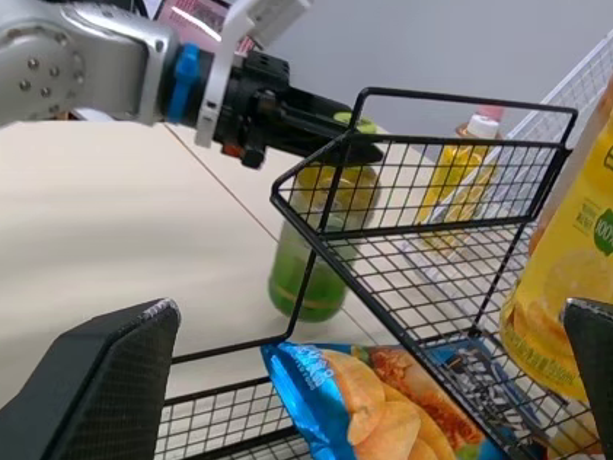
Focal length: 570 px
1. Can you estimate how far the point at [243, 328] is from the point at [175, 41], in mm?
227
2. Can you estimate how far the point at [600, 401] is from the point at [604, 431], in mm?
5
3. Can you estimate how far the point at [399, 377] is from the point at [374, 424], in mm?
36
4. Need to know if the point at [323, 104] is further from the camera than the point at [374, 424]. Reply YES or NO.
YES
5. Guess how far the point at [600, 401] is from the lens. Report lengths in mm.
88
